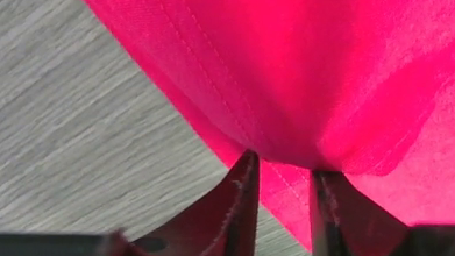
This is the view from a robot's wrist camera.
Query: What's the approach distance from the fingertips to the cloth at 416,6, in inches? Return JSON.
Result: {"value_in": 0.5}
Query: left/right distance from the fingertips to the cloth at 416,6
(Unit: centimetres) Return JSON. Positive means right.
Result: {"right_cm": 3.4}
